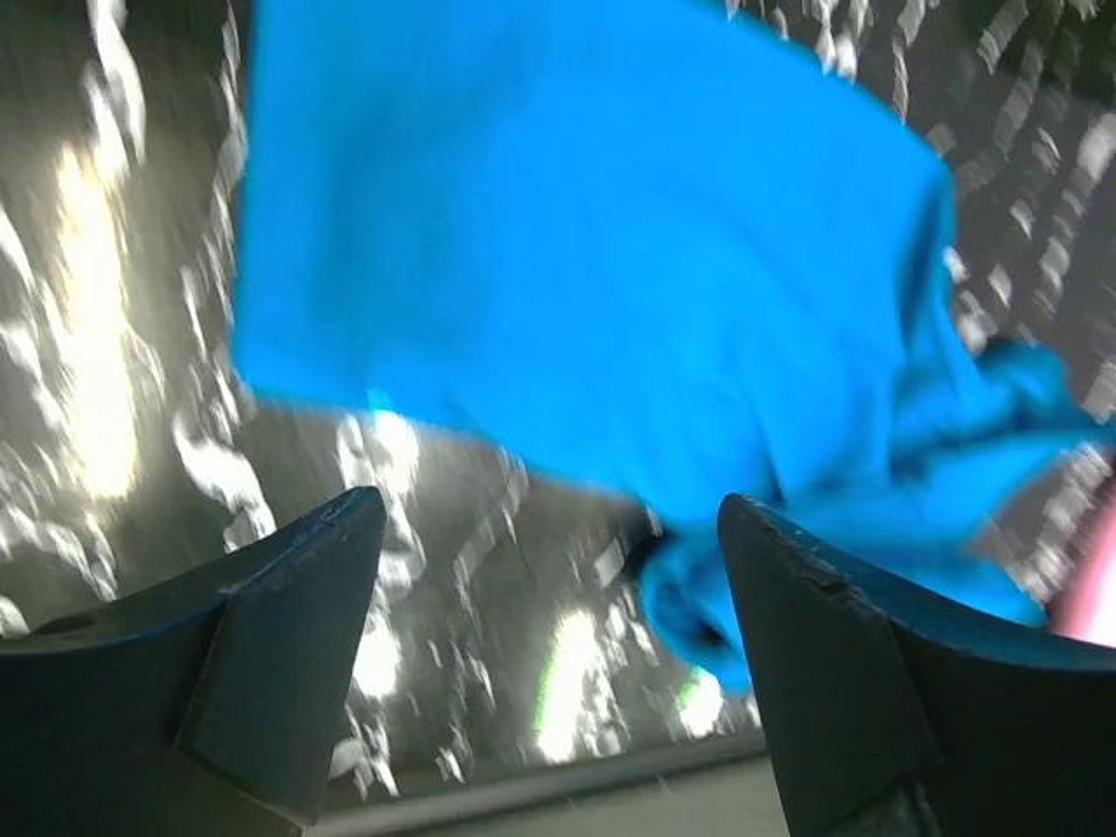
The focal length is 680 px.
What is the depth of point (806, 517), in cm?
33.2
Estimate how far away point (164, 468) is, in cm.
23.6
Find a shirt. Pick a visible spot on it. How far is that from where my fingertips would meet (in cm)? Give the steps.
Where the fingertips would meet: pixel (551, 513), depth: about 14.9 cm
Shirt: pixel (593, 262), depth: about 25.9 cm
Ahead = object depth - fingertip depth = 25.9 - 14.9 = 11.0 cm
Right of the fingertips: about 1.4 cm
Down from the fingertips: about -8.1 cm
Distance = sqrt(ahead^2 + right^2 + down^2) = sqrt(11.0^2 + 1.4^2 + (-8.1)^2) = 13.7 cm
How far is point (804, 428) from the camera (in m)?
0.331
